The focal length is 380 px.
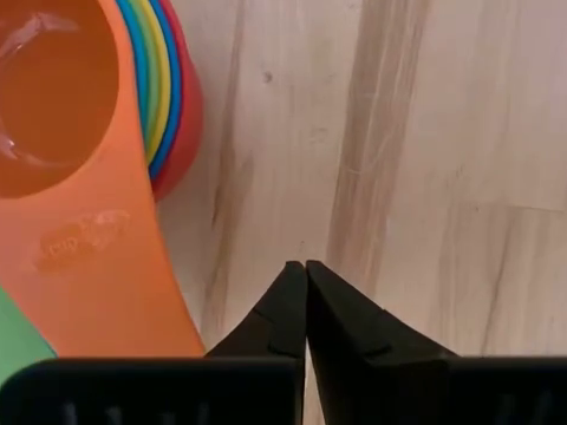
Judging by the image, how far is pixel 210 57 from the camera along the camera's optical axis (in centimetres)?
14.7

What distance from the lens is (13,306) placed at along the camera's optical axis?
0.289 feet

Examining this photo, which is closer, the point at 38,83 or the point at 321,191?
the point at 38,83

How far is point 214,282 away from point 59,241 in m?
0.078

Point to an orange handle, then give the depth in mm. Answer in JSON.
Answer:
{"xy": [113, 270], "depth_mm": 85}

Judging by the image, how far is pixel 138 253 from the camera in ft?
0.279

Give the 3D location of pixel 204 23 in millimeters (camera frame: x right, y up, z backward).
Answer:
(-30, 73, -146)

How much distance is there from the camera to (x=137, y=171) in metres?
0.083

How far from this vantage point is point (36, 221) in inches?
3.23

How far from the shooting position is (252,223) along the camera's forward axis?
0.153m

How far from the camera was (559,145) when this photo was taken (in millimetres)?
156

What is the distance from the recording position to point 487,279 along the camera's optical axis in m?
0.160

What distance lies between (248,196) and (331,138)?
40 mm

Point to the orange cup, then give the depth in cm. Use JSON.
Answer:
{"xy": [19, 95], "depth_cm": 10.1}

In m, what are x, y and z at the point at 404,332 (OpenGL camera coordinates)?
(0.021, -0.020, -0.065)

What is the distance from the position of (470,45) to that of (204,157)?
113 millimetres

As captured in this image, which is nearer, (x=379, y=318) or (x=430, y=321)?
(x=379, y=318)

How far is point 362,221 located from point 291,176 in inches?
1.33

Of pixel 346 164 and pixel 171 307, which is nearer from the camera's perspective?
pixel 171 307
